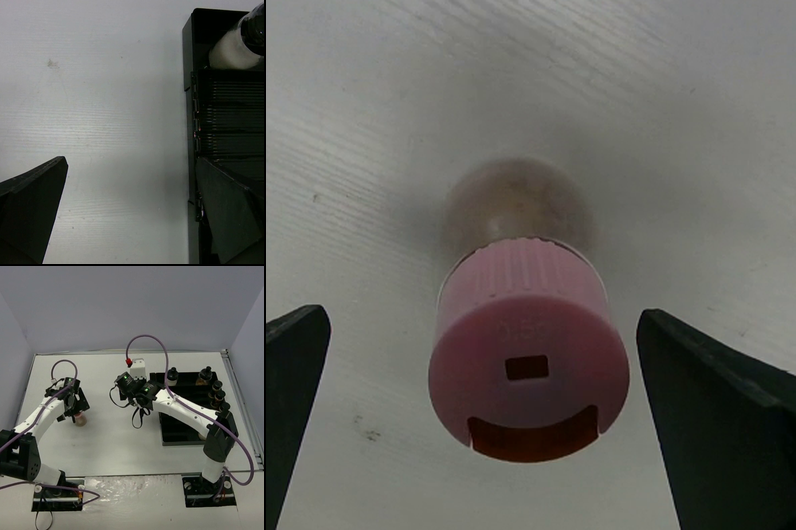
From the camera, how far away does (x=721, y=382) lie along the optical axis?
9.5 centimetres

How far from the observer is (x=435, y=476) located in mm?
263

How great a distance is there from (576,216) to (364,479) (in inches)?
6.74

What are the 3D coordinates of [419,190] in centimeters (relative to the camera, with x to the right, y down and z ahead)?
(-4.5, -3.0, 20.8)

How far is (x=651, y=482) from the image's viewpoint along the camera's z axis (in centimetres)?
27.3

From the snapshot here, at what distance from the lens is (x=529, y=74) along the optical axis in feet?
0.636

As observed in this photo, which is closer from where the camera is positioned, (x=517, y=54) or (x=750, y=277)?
(x=517, y=54)

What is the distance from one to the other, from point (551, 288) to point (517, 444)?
0.134ft

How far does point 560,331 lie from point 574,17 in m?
0.126

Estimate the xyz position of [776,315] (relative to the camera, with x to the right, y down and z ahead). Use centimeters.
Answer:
(10.9, 2.3, 23.9)

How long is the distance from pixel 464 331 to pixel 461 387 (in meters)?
0.015

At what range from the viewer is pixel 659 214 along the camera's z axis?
0.218 meters

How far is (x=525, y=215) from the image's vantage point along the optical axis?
0.211 meters

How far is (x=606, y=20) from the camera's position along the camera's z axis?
0.618 feet

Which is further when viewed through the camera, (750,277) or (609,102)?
(750,277)

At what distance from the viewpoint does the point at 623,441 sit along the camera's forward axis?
0.857ft

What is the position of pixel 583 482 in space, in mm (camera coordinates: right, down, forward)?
(26, 111, 270)

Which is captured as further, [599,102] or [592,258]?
[592,258]

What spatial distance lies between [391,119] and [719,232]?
0.141m

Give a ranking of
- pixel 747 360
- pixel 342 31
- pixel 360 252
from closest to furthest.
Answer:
1. pixel 747 360
2. pixel 342 31
3. pixel 360 252

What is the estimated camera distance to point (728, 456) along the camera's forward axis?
93 mm

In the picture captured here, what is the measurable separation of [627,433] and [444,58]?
190mm

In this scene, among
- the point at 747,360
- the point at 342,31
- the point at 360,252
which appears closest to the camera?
the point at 747,360
